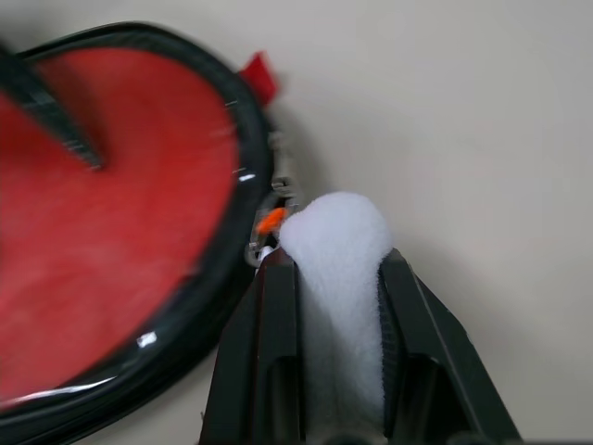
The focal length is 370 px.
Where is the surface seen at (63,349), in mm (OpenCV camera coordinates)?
(-77, 43, 122)

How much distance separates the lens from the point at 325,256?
7.7 centimetres

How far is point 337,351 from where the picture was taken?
0.227 ft

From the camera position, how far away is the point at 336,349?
69mm

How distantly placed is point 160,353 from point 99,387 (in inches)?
0.84

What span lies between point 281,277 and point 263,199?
68 mm

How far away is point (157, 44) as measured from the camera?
178 millimetres

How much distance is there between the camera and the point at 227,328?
66mm

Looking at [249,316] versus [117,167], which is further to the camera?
[117,167]

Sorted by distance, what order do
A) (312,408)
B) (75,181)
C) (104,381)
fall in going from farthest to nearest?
(75,181) → (104,381) → (312,408)

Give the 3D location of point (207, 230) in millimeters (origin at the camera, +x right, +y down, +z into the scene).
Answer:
(-31, 3, 136)

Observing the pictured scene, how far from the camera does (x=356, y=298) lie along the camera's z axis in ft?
0.24

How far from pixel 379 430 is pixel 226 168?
10.9cm

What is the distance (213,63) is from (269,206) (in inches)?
3.23

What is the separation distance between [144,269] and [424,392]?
0.11 metres

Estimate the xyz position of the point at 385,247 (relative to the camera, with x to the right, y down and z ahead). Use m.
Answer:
(0.021, 0.006, 0.080)

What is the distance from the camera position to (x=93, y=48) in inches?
7.17

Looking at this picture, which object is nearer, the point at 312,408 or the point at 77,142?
the point at 312,408

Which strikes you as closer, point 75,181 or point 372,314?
point 372,314

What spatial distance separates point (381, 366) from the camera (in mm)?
68

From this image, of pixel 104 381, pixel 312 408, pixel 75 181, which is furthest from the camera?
pixel 75 181

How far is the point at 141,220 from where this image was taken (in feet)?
0.47
